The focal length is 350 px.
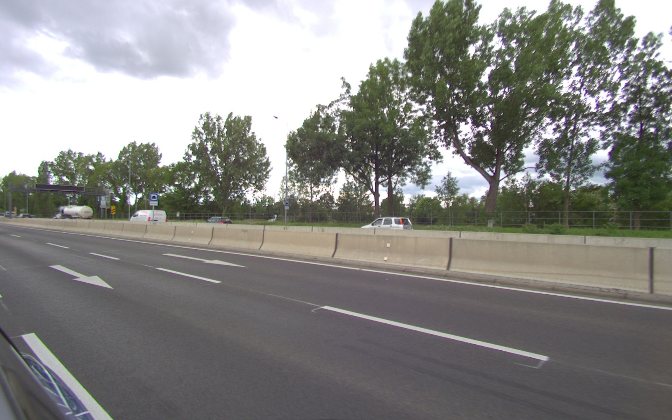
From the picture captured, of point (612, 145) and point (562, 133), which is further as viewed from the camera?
point (562, 133)

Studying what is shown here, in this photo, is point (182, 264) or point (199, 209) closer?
point (182, 264)

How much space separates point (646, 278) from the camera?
5886mm

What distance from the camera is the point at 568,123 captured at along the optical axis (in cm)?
3143

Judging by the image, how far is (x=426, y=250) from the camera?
28.0 feet

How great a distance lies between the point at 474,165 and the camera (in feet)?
103

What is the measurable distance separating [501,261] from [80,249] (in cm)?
1579

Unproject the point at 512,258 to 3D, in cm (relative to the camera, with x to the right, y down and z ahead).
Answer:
(378, 102, 728)

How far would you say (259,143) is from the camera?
56.9 m

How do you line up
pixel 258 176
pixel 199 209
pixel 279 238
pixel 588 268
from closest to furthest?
pixel 588 268, pixel 279 238, pixel 258 176, pixel 199 209

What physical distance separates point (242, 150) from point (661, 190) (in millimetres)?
48062

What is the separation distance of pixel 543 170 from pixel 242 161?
40235 mm

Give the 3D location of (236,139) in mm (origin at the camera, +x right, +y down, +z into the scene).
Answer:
(-14078, -10138, 52360)

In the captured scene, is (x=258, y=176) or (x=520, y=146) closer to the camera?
(x=520, y=146)

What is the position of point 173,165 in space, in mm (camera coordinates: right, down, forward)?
(-29294, -7787, 64953)

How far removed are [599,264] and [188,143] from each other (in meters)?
55.1

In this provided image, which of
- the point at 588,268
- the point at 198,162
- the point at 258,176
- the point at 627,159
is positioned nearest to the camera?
the point at 588,268

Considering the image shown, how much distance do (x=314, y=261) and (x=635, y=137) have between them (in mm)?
28240

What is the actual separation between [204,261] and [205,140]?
4808cm

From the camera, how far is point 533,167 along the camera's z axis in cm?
2976

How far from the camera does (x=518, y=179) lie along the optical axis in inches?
1276

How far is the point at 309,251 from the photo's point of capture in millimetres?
11013

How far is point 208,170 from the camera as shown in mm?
57912
